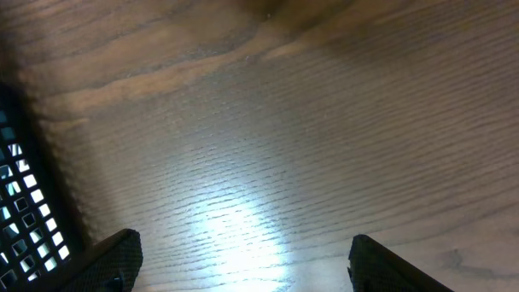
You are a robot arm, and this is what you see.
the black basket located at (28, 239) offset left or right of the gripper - 14.6cm left.
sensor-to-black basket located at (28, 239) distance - 18.6cm.
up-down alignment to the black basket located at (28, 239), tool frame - 6.0cm down.
